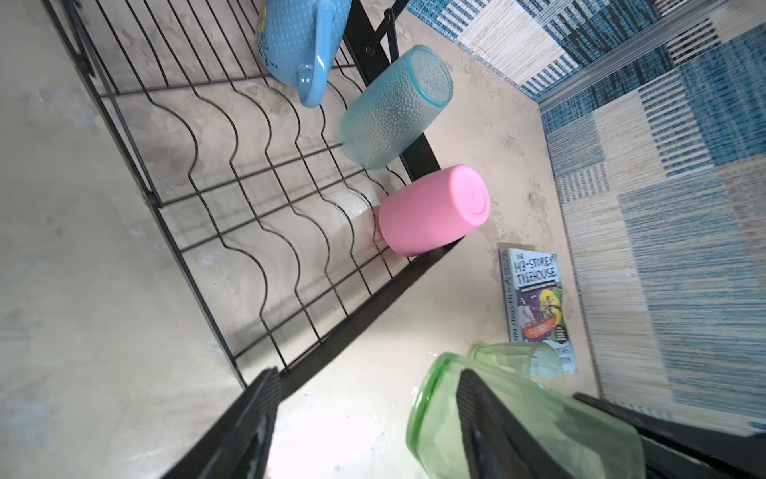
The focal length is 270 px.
Q1. If the image were flipped left-to-right, on which side of the opaque pink cup located at x=440, y=206 would the blue mug located at x=301, y=27 be, left or right?
A1. Right

Q2. If someone who confuses left with right were asked to point at the object on the right here, which would they point at, the opaque pink cup located at x=440, y=206 or the blue mug located at x=301, y=27?
A2. The blue mug

